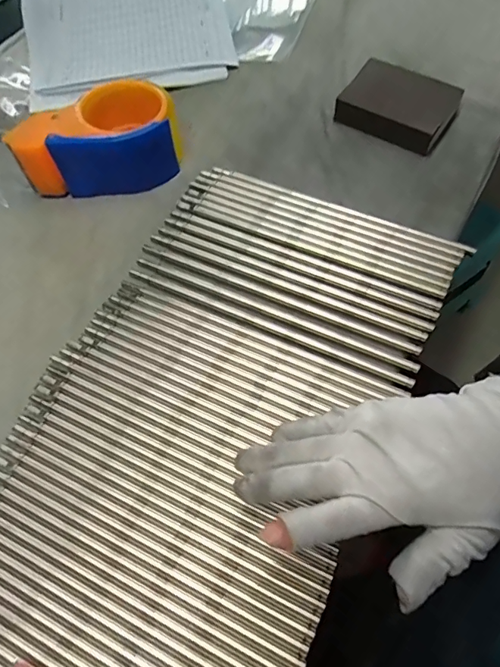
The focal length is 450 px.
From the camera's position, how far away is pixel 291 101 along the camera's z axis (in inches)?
18.28

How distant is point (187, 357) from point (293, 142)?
0.242 m

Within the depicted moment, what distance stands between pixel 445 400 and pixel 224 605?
0.179 meters

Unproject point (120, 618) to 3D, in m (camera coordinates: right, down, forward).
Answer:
(-0.077, 0.170, 0.270)

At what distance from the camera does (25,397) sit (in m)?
0.334

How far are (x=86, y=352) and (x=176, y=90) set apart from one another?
307mm

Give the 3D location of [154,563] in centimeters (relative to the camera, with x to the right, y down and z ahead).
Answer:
(-6.0, 14.3, 28.1)

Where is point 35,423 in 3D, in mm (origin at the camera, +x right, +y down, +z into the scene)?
(-155, 65, 326)

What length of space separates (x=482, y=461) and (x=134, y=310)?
26.3 cm

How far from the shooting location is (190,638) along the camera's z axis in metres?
0.262

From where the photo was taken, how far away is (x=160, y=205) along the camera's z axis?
408 millimetres

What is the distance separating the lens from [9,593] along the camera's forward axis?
0.279m

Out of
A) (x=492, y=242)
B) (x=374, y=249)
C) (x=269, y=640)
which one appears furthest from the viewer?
(x=492, y=242)

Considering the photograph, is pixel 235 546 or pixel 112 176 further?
pixel 112 176

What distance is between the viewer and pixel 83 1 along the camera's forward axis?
54.5cm

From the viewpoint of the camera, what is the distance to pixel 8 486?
0.308 m

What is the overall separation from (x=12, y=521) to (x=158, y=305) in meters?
0.180

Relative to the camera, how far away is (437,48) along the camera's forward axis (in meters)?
0.479

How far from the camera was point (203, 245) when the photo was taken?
384mm

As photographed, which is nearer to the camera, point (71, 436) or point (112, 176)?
point (71, 436)

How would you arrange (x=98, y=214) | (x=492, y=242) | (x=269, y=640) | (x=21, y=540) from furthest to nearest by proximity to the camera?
1. (x=492, y=242)
2. (x=98, y=214)
3. (x=21, y=540)
4. (x=269, y=640)

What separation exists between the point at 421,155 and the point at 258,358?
0.254 m
